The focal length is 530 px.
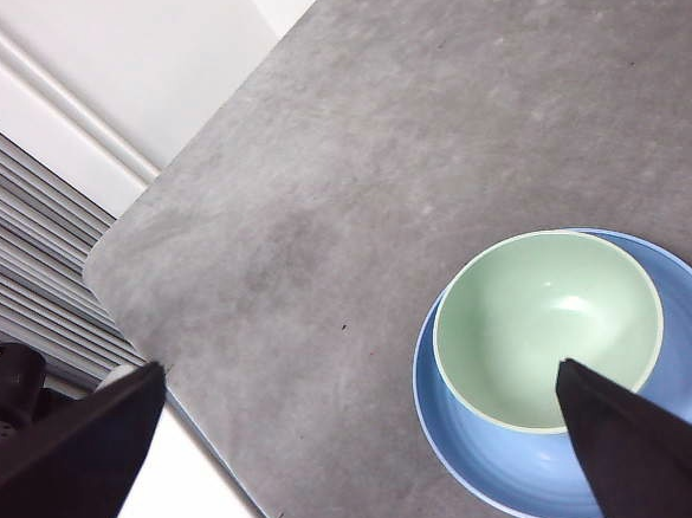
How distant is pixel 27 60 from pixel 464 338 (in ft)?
3.71

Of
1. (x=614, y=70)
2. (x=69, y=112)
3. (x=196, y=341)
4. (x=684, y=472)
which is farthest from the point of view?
(x=69, y=112)

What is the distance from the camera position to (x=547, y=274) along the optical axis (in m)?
0.37

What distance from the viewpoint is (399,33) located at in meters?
0.68

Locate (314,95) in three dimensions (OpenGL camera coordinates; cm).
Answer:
(-4.2, 21.7, -70.4)

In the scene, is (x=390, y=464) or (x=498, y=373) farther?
(x=390, y=464)

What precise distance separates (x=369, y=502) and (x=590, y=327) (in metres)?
0.19

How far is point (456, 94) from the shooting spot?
0.56 m

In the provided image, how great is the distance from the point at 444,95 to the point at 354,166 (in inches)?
4.82

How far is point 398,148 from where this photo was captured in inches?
22.09

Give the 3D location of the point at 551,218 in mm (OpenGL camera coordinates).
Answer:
(164, 33, -421)

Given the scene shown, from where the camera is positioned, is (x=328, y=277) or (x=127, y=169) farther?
(x=127, y=169)

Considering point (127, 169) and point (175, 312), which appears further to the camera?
point (127, 169)

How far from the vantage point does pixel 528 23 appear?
1.836ft

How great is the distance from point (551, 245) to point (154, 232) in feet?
1.78

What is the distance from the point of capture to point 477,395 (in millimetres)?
335

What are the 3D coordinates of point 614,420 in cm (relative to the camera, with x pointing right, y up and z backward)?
(4.9, -3.0, -9.7)

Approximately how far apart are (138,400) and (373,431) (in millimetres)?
316

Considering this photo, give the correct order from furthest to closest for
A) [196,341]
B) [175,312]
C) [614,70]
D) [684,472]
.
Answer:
[175,312]
[196,341]
[614,70]
[684,472]

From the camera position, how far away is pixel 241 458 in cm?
45.3

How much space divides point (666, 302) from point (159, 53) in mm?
1192

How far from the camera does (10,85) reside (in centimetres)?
111.6

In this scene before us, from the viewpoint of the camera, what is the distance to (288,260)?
1.824 ft
